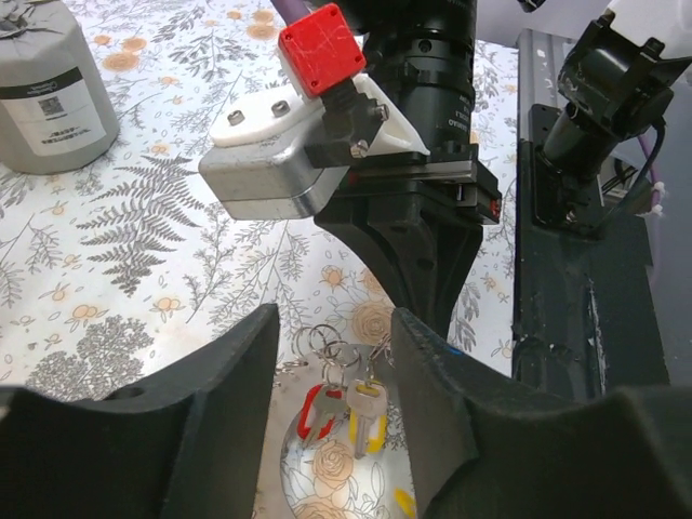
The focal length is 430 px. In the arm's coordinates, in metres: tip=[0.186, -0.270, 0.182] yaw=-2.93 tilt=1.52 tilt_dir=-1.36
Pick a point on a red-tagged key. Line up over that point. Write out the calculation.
Red-tagged key: at (304, 429)
Going straight down, the gripper lands at: (313, 430)
Gap right in the image ≈ -0.006 m
Gap up in the image ≈ 0.000 m
Image right, in the arm's axes = (cos(yaw), sin(yaw)) = (cos(-2.93), sin(-2.93)) = (-0.978, -0.210)
Image up, in the arm's axes = (-sin(yaw), cos(yaw)) = (0.210, -0.978)
Move = gap right × image right + gap up × image up = -0.006 × (-0.978, -0.210) + 0.000 × (0.210, -0.978) = (0.006, 0.001) m
Goal = tip + move = (0.186, -0.270) + (0.006, 0.001) = (0.192, -0.269) m
Distance to move = √(0.006² + 0.001²) = 0.006 m
Lined up already (within 0.02 m)? 0.006 < 0.02, so yes
